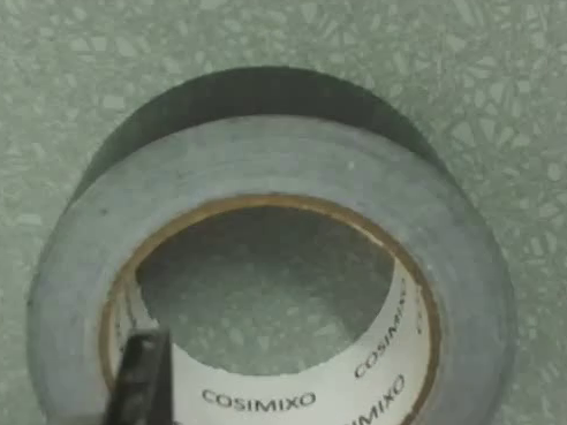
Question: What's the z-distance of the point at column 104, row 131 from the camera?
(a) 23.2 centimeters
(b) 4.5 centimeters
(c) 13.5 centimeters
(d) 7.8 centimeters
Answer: (a) 23.2 centimeters

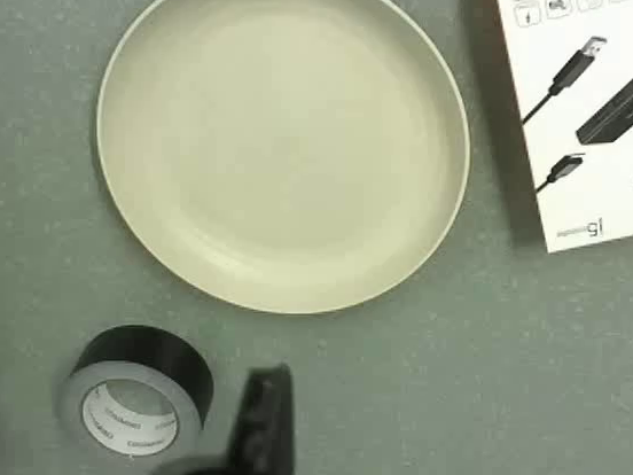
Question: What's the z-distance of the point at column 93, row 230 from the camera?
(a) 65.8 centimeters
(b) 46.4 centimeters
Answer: (a) 65.8 centimeters

